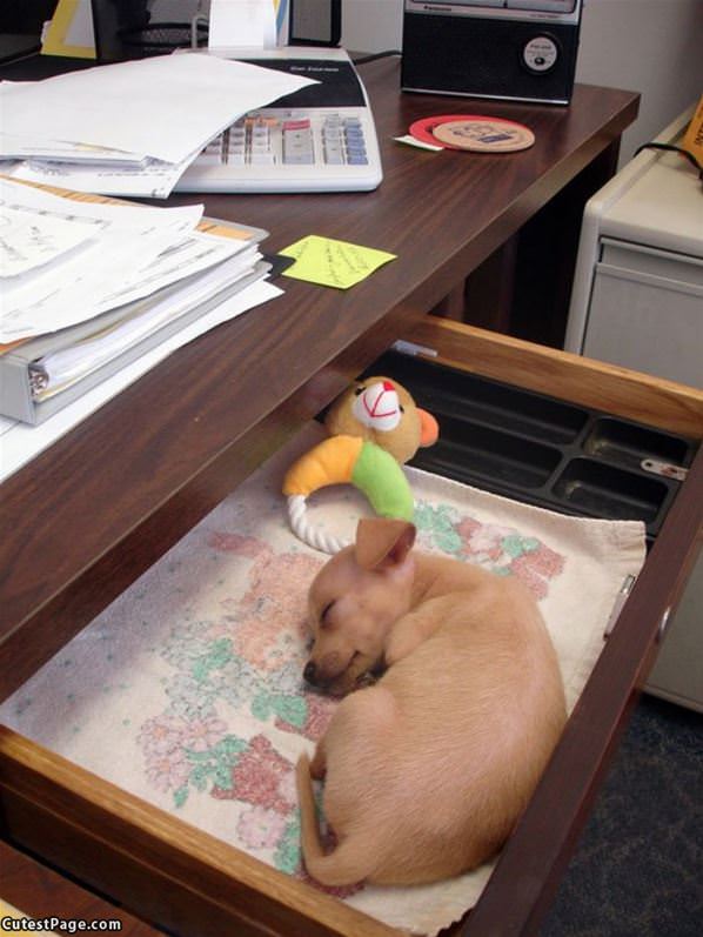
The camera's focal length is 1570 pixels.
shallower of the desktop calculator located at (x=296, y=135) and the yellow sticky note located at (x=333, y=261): yellow sticky note
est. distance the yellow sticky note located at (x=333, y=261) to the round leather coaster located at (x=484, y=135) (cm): 34
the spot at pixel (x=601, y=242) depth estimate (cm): 158
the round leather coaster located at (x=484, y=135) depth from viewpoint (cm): 152
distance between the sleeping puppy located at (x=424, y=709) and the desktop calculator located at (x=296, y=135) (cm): 62
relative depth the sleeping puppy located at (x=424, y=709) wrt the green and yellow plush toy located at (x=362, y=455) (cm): -25
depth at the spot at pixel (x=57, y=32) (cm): 180
